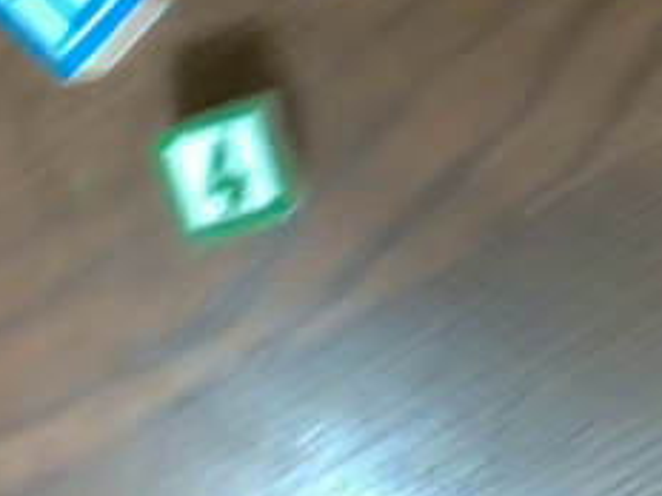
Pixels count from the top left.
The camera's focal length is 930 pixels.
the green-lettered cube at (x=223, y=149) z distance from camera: 9 inches
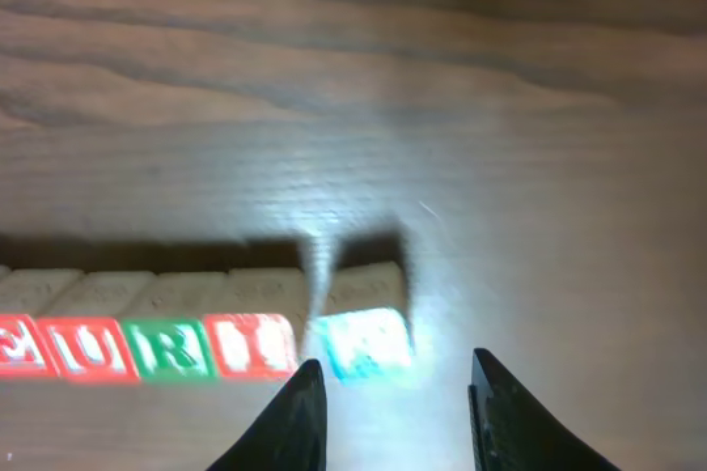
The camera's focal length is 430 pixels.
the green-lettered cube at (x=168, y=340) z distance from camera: 6 inches
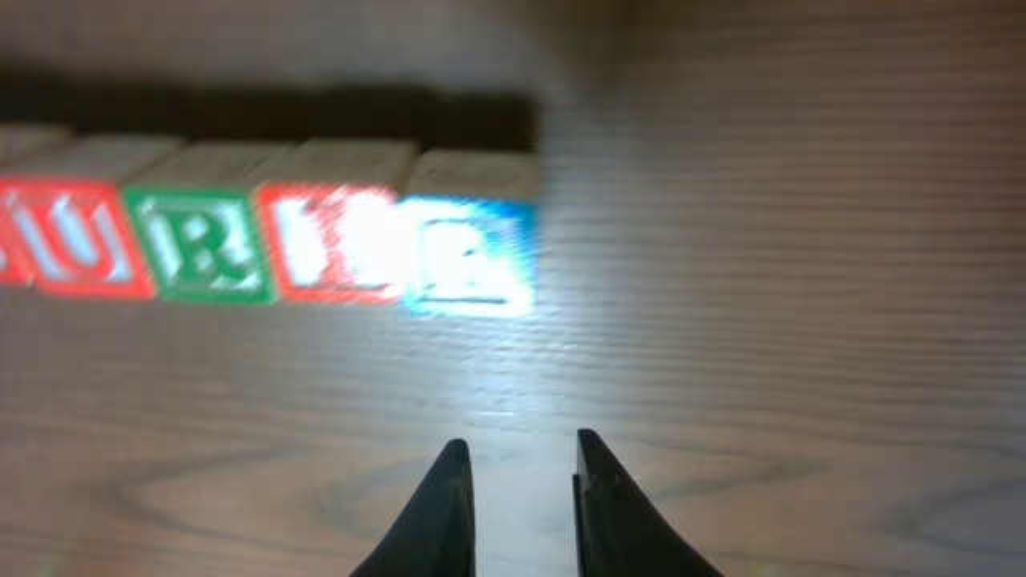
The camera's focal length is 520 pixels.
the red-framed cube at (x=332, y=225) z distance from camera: 4 inches
